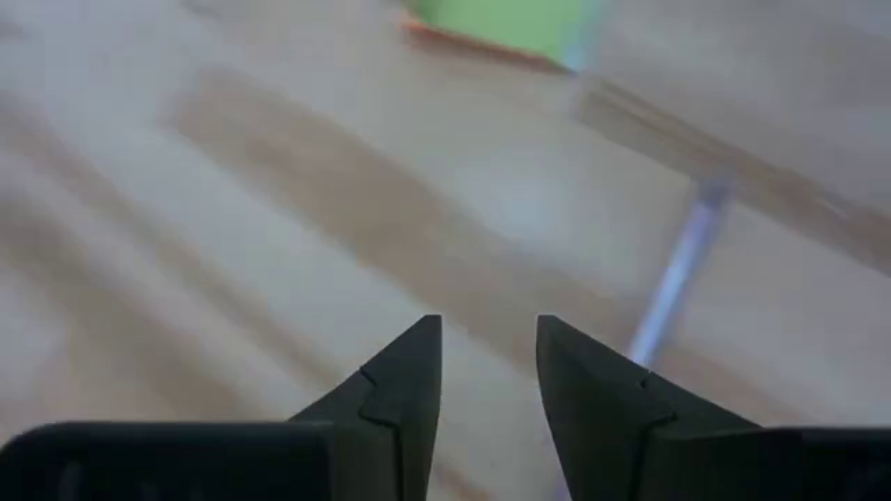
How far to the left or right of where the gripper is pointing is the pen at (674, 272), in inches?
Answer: right: 2.7 in
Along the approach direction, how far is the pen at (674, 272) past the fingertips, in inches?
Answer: approx. 1.9 in
